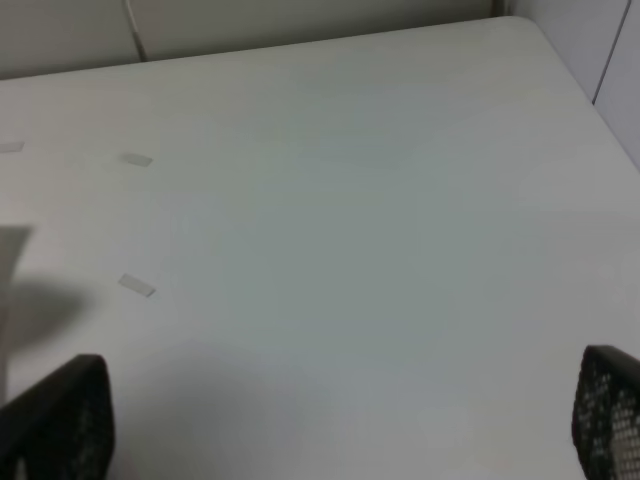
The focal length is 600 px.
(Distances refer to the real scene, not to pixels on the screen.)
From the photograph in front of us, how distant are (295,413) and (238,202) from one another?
20.5cm

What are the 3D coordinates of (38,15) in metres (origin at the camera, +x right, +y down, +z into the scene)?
(-0.305, -0.249, 0.664)

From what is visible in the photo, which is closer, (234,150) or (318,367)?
(318,367)

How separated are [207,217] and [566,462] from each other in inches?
12.80

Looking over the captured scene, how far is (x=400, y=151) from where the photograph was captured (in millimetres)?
547

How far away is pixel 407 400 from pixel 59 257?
1.002 ft

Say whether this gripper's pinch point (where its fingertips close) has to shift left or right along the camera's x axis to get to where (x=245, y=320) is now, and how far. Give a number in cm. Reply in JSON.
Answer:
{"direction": "left", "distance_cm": 5.8}

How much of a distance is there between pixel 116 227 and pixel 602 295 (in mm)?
387

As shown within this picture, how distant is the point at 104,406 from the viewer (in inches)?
4.62

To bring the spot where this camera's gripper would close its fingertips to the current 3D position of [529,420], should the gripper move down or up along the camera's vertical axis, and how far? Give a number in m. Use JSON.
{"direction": "down", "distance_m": 0.078}

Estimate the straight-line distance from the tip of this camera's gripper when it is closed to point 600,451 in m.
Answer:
0.048

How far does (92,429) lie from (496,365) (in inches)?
13.11

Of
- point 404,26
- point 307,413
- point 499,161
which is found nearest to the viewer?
point 307,413

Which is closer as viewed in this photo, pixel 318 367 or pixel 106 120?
pixel 318 367

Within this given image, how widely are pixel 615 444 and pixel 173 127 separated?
55.5 centimetres

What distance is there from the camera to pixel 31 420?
92mm

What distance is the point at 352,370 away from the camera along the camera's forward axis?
0.407 metres

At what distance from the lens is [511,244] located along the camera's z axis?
0.465 metres

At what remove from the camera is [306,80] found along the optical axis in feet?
2.077

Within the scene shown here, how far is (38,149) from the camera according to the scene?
600 mm

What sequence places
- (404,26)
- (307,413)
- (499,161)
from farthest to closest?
(404,26)
(499,161)
(307,413)

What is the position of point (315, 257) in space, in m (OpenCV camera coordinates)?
(-0.002, 0.011, 0.474)

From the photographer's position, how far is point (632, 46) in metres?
0.495

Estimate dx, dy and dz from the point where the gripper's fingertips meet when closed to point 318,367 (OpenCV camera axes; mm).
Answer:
(-4, 54, 291)

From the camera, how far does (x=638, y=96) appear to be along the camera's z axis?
1.629 ft

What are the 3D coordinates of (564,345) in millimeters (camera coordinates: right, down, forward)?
(164, 68, 405)

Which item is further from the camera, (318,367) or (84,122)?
(84,122)
